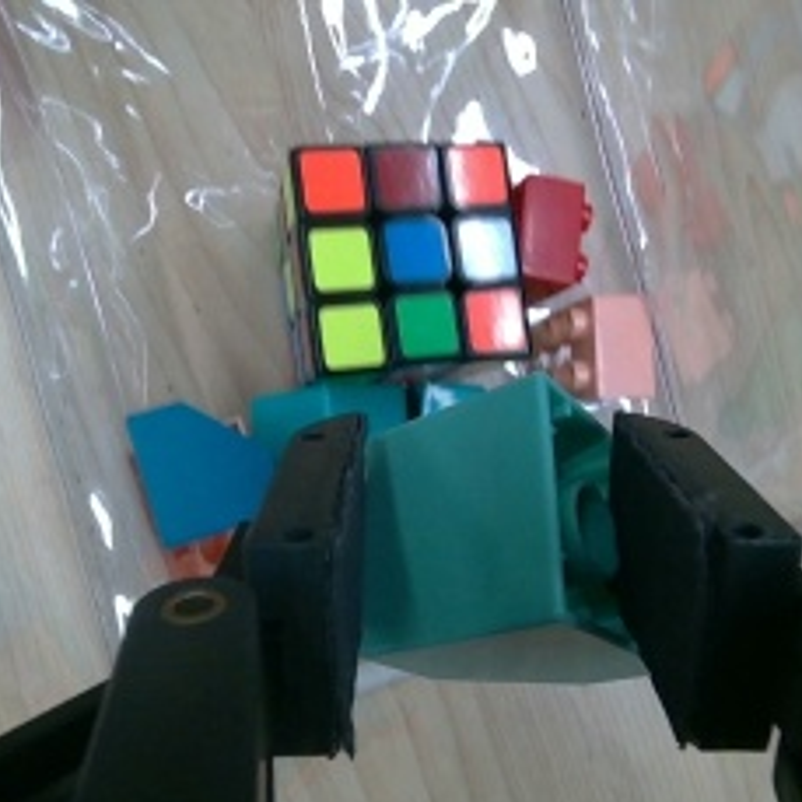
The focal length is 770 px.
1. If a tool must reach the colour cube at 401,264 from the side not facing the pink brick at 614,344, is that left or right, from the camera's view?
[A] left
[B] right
[A] left
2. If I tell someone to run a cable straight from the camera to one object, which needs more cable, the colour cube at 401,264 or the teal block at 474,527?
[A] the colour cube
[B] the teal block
[A] the colour cube
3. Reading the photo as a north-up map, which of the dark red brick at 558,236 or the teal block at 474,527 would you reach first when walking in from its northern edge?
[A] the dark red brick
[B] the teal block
[A] the dark red brick
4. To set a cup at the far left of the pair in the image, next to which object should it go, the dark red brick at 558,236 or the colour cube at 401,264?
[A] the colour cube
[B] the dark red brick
[A] the colour cube
